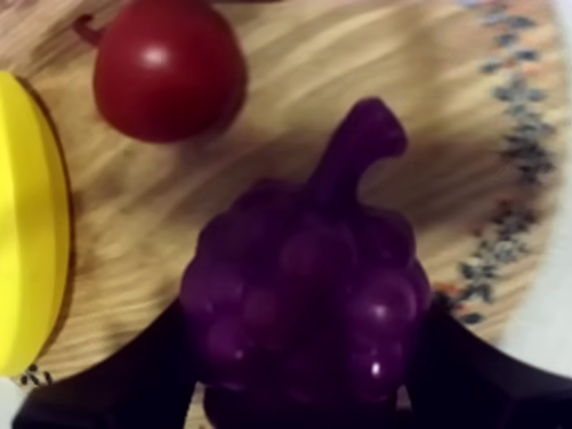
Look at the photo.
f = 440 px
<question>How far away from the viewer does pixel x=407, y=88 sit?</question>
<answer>15.0 centimeters.</answer>
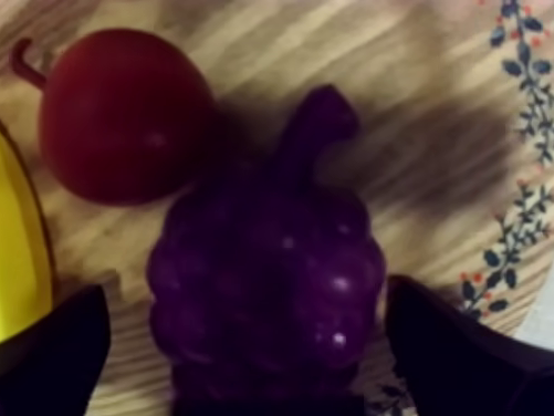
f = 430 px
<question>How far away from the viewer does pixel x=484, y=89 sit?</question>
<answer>12.6 centimeters.</answer>
